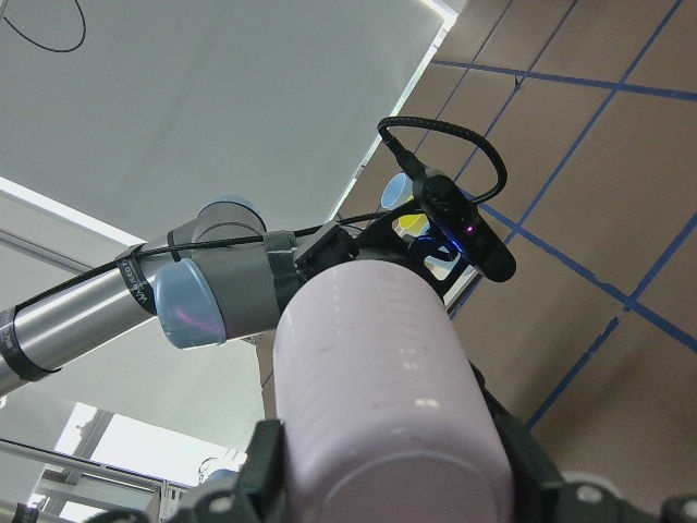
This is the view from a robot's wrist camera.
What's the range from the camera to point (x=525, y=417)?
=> About 61.0 centimeters from the camera.
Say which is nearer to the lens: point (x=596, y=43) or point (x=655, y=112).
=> That would be point (x=655, y=112).
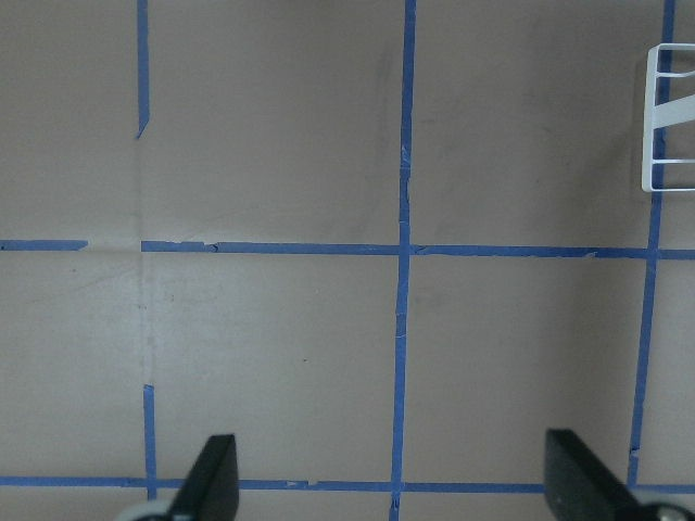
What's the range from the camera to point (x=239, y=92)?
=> About 46.6 centimeters from the camera.
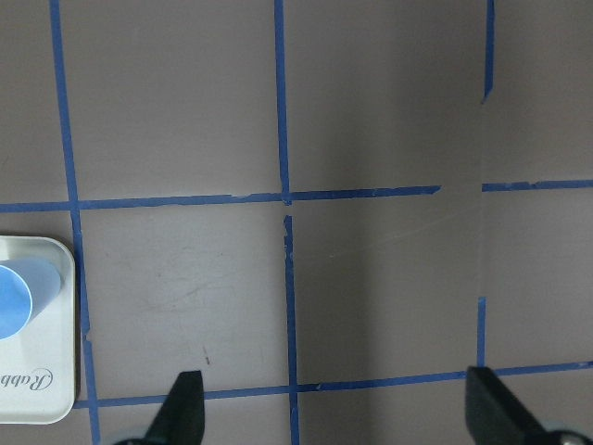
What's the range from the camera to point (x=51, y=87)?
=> About 47.0 centimeters from the camera.
